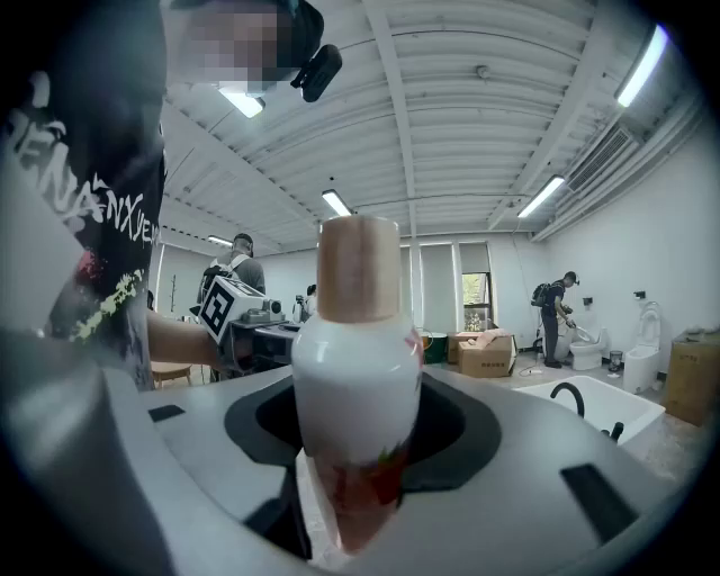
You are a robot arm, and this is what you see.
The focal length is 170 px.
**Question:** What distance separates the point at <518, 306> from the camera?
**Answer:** Roughly 3.29 m

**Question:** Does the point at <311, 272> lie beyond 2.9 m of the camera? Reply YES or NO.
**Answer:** YES

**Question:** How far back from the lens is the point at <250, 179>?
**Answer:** Roughly 2.03 m

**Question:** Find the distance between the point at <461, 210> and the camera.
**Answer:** Roughly 3.24 m

